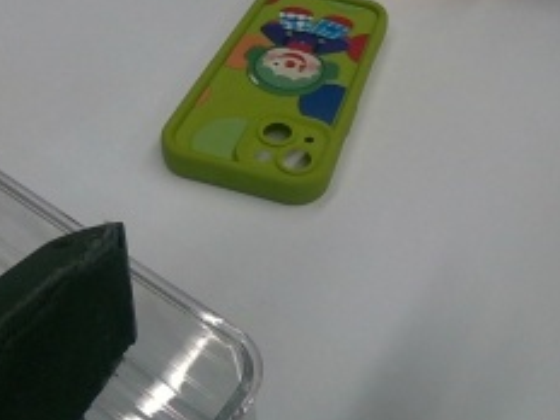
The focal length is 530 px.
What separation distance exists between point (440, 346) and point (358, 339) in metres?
0.03

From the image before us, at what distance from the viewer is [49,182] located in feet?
0.76

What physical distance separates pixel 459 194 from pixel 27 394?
197mm

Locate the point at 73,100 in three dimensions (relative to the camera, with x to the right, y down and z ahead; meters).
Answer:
(-0.098, -0.053, 0.264)

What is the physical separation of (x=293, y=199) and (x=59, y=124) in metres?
0.12

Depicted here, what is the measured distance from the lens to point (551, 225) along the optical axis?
21.5 cm

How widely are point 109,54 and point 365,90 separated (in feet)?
0.45

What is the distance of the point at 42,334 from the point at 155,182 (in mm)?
167

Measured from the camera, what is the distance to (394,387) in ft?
0.57

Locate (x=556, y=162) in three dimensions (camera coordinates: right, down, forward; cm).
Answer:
(13.3, -2.3, 23.8)

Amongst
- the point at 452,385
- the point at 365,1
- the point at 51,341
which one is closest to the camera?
the point at 51,341

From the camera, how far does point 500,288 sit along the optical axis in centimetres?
19.6

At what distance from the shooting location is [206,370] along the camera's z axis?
178mm

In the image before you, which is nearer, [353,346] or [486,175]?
[353,346]

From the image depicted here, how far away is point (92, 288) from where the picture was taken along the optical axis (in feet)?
0.26

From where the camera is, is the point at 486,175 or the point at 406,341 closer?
the point at 406,341

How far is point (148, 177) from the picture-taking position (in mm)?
232

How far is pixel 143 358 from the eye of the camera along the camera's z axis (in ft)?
0.59

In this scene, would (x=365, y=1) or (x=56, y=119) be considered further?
(x=365, y=1)

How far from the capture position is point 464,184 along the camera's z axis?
0.23m

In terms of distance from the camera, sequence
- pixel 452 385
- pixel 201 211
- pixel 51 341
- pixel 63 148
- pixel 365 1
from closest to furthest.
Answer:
pixel 51 341 < pixel 452 385 < pixel 201 211 < pixel 63 148 < pixel 365 1

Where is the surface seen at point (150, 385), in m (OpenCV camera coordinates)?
(-0.041, 0.057, 0.175)

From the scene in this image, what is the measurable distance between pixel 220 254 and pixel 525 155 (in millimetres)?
151
